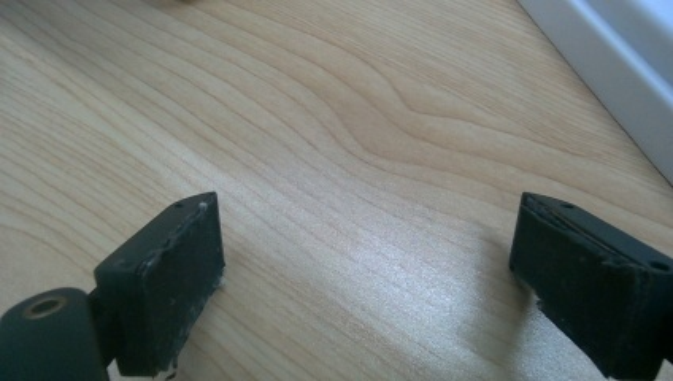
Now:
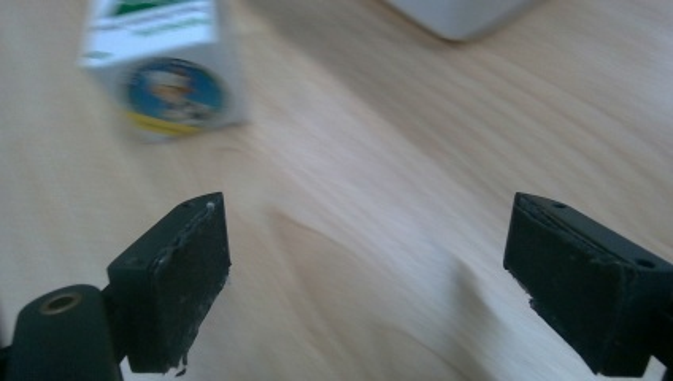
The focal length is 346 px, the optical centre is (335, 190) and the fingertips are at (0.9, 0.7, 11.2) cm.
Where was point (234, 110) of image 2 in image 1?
out of view
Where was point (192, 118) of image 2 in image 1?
out of view
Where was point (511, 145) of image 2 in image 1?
[235, 89]
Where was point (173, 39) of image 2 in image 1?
out of view
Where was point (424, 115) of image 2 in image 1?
[143, 73]
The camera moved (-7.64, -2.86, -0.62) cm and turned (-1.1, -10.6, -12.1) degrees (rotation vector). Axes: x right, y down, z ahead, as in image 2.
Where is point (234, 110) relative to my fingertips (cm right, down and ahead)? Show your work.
Same point in image 1: out of view, so can't triangulate
Depth by eye ≈ 15.5 cm
Right of the camera = (x - centre x) * depth / focal length = (234 - 335) * 15.5 / 346 = -4.5 cm
Down from the camera = (y - centre y) * depth / focal length = (110 - 190) * 15.5 / 346 = -3.6 cm
From the fingertips = (right, down, depth) - fingertips = (-4.5, -3.6, 15.5) - (0.9, 0.7, 11.2) = (-5.4, -4.3, 4.3) cm
Is that point where the fingertips would close? no
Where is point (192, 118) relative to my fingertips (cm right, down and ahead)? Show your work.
Same point in image 1: out of view, so can't triangulate
Depth by eye ≈ 15.3 cm
Right of the camera = (x - centre x) * depth / focal length = (192 - 335) * 15.3 / 346 = -6.3 cm
Down from the camera = (y - centre y) * depth / focal length = (118 - 190) * 15.3 / 346 = -3.2 cm
From the fingertips = (right, down, depth) - fingertips = (-6.3, -3.2, 15.3) - (0.9, 0.7, 11.2) = (-7.2, -3.9, 4.1) cm
Is that point where the fingertips would close? no
